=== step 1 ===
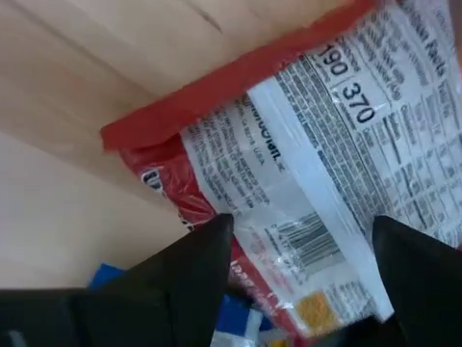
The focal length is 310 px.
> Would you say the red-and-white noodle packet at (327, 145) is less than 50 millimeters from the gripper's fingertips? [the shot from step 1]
Yes
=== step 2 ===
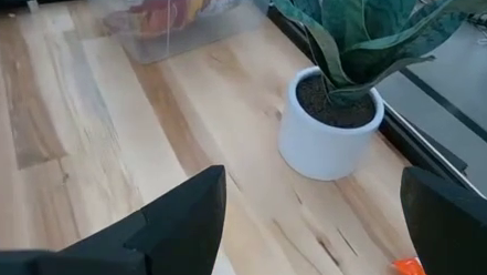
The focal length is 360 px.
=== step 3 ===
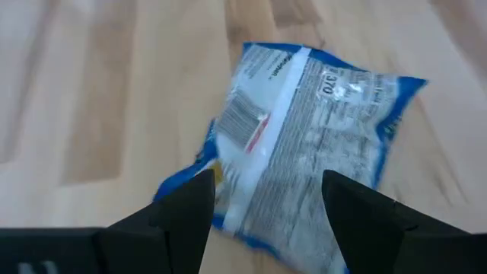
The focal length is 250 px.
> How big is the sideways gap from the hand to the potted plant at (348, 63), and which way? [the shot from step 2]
42 millimeters to the right
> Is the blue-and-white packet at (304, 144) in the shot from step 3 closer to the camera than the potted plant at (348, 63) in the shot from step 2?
Yes
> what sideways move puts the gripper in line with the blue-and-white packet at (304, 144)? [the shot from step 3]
23 millimeters to the right
